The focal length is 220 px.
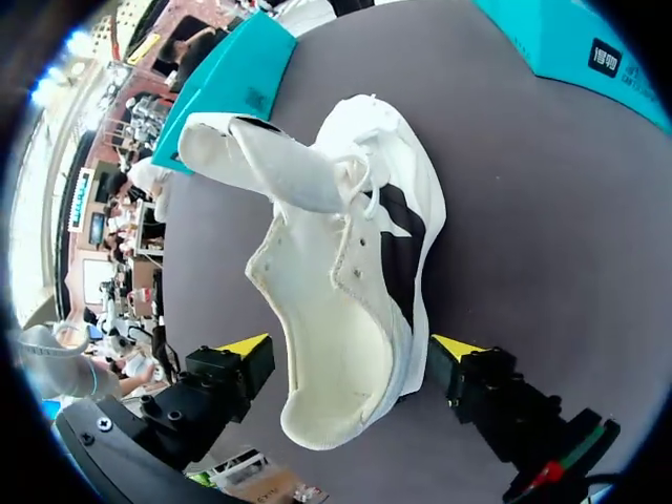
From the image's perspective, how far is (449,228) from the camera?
17.6 centimetres

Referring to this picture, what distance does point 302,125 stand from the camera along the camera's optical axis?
268mm

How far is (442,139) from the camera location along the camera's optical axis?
179mm

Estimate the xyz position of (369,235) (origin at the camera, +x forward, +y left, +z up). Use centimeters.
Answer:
(10.9, -0.9, 1.1)

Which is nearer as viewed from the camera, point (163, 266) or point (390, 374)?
point (390, 374)

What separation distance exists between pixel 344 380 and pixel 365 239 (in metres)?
0.08

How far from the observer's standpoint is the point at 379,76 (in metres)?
0.21

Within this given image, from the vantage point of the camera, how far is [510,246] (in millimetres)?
150

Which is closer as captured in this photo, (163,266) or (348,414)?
(348,414)

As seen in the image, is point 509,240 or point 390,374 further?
point 509,240

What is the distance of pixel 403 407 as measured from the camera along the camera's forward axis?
0.18 metres

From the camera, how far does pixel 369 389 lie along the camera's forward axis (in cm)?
11.2

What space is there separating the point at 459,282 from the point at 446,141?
13.4 centimetres

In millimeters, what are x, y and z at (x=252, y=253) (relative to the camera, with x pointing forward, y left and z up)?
(295, 142, 7)

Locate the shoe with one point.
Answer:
[352,294]

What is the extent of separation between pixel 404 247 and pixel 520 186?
13.0cm

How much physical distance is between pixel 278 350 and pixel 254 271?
7.76 inches

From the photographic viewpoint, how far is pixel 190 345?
1.420ft
